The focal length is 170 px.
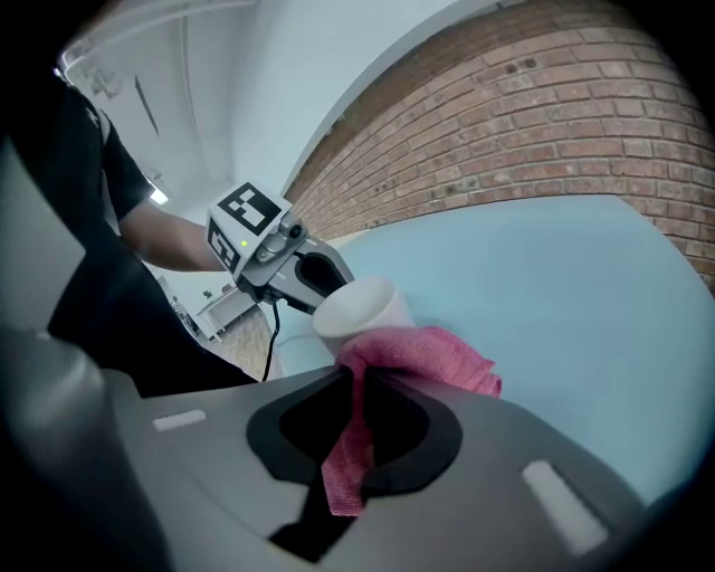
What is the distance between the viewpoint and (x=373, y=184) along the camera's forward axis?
863mm

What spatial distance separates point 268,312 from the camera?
0.545 m

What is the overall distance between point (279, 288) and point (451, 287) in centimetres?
23.6

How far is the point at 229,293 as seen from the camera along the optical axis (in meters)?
3.052

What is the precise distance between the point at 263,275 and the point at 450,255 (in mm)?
338

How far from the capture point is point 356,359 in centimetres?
10.1

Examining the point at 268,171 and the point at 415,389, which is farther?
the point at 268,171

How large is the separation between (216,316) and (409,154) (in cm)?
454.9

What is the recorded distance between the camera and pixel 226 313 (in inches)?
127.84

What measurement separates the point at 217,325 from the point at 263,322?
1742 mm

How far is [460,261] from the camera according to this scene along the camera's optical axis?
28.6 centimetres

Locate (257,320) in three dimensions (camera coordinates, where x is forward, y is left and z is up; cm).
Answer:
(297.7, 203.0, -70.9)

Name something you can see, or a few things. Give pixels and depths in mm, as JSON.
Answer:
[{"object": "pink cloth", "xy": [423, 356], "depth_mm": 95}]

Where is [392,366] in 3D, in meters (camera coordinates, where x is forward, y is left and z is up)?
(0.097, -0.020, -0.051)

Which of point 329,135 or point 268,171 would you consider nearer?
point 329,135

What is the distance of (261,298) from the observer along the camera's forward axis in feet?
0.598

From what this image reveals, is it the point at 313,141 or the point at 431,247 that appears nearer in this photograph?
the point at 431,247

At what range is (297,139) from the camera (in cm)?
86.3
